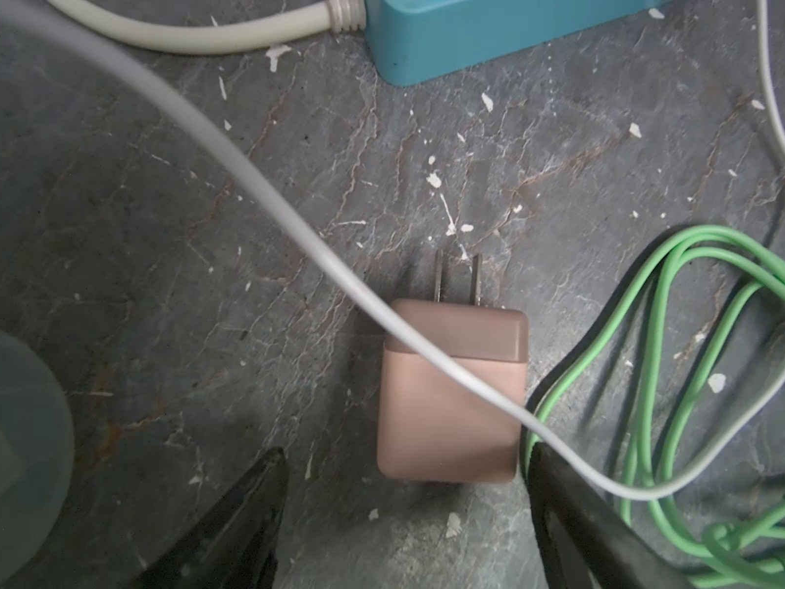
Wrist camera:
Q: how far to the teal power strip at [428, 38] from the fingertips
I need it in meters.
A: 0.125
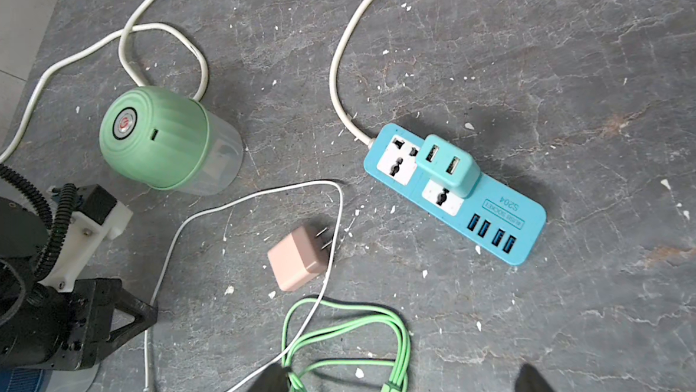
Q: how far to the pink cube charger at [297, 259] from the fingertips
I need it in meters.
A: 0.284
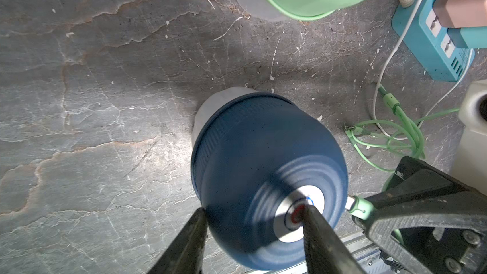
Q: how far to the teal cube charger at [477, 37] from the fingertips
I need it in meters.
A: 0.324
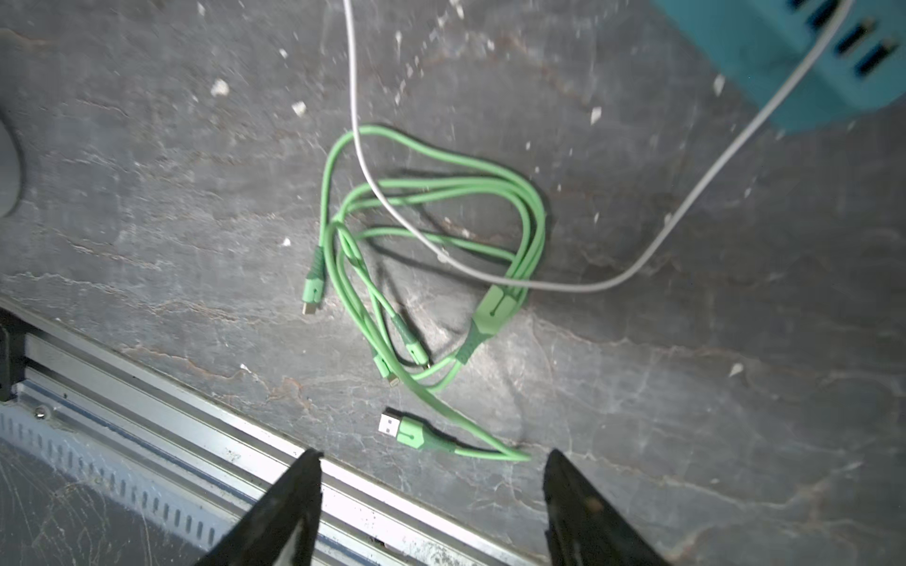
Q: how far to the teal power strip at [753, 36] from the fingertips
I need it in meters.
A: 0.181
